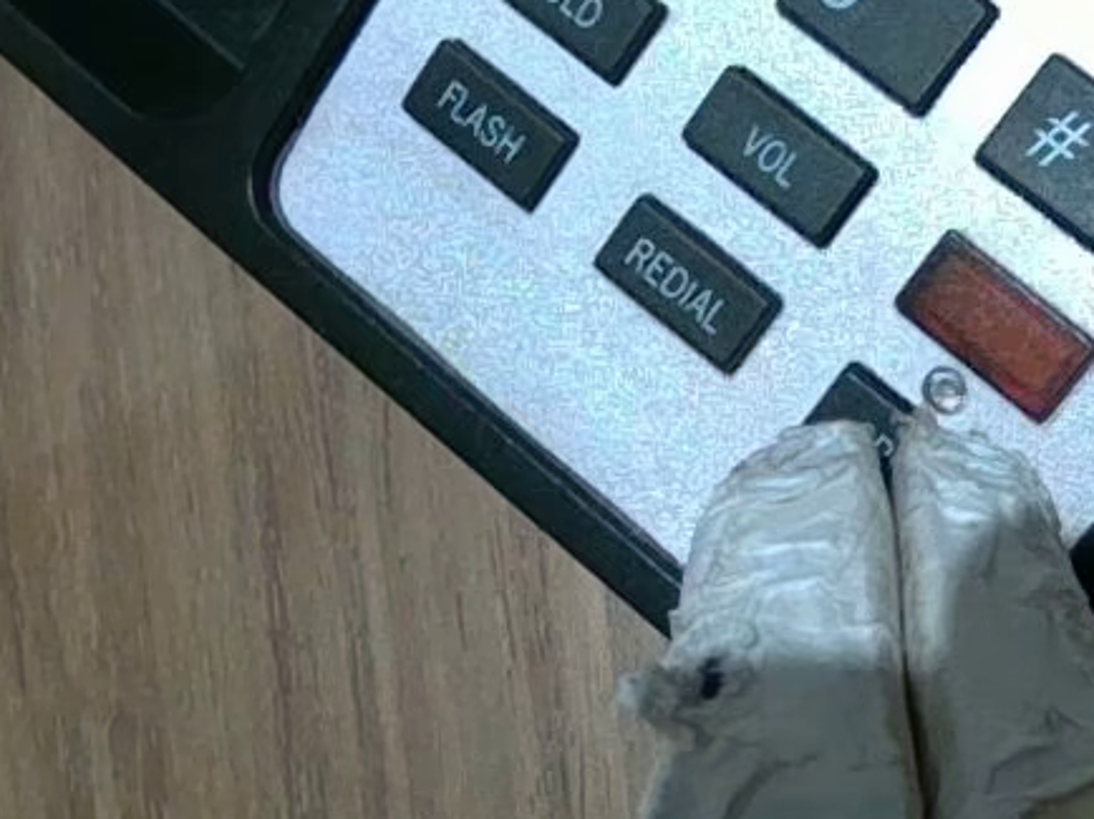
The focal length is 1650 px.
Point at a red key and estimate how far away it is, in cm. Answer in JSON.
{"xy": [1022, 346], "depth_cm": 11.9}
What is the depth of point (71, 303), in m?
0.174
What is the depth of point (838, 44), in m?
0.120
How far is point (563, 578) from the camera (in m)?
0.160
